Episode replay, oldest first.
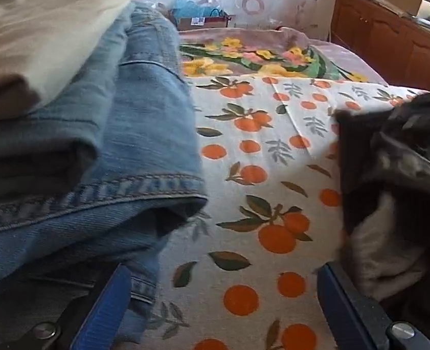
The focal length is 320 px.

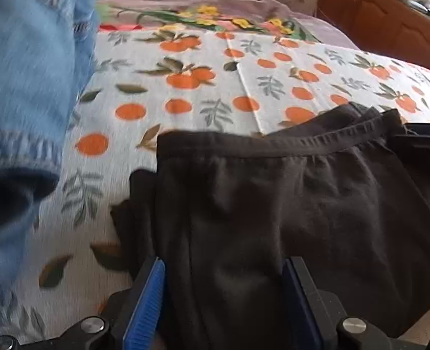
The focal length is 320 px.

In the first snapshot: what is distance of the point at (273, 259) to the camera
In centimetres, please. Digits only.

20

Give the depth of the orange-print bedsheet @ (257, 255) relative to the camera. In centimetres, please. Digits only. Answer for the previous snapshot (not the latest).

20

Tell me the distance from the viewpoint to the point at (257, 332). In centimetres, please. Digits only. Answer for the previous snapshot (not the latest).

16

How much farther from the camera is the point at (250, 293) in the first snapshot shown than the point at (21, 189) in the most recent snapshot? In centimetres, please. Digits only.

9

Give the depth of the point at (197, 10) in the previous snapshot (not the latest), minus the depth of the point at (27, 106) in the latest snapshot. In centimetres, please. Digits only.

165

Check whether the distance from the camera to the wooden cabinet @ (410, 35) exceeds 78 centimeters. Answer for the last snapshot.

yep

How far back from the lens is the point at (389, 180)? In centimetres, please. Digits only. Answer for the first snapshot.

17

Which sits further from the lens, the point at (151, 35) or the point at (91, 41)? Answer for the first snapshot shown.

point at (151, 35)

